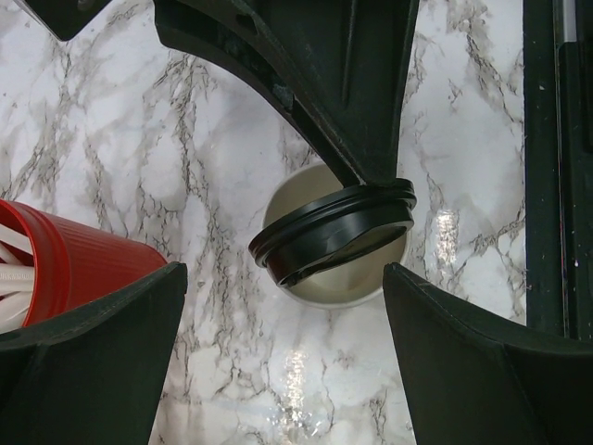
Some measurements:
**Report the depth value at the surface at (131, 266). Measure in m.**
0.270 m or so.

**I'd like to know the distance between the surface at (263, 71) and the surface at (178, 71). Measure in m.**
About 0.260 m apart.

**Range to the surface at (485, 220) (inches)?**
Somewhere near 12.2 in.

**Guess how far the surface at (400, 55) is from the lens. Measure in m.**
The depth is 0.138 m.

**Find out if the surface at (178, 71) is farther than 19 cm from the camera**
yes

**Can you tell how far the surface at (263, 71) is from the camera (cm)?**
The depth is 16.3 cm.

